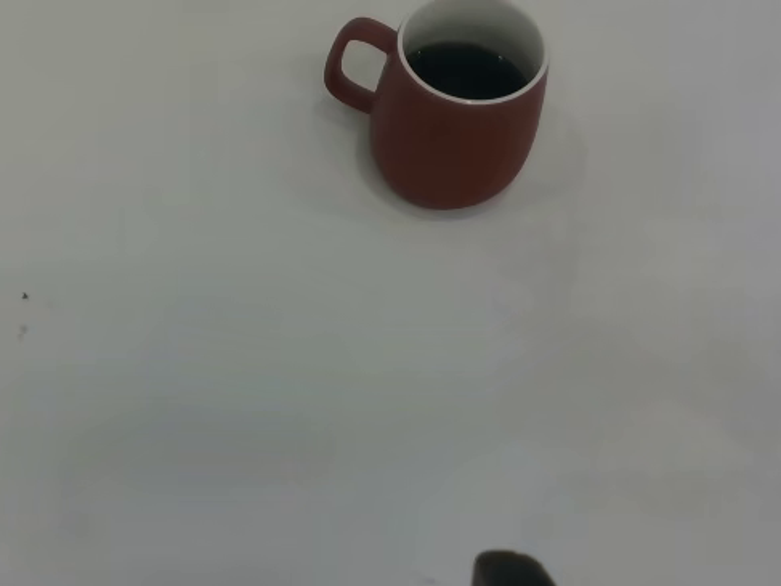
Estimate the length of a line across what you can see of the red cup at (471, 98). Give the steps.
Real size ≈ 10.2 cm
Opposite edges: (371, 121), (545, 82)
Apparent size = √((545 - 371)² + (121 - 82)²) = 178 px
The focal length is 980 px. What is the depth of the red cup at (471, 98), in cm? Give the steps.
Depth = focal length · real size / apparent size = 980 · 10.2 / 178 = 56.2 cm
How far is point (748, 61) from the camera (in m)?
0.63
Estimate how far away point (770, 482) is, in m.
0.50
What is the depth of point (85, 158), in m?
0.58
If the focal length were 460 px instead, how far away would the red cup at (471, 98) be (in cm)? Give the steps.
Depth = focal length · real size / apparent size = 460 · 10.2 / 178 = 26.4 cm
